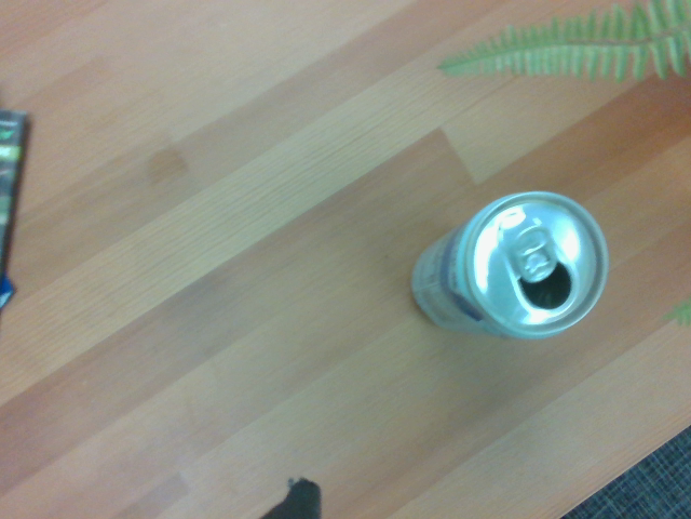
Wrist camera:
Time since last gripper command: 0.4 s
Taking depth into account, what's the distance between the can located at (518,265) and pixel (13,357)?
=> 273 millimeters
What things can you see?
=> An opened can, green fern leaves, a dark object at the left edge, and a black tip at the bottom.
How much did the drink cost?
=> I can't tell from the photo.
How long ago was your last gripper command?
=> 0.4 s ago.
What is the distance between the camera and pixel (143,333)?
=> 359 millimeters
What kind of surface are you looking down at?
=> A wooden tabletop.
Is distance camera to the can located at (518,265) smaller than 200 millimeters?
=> No
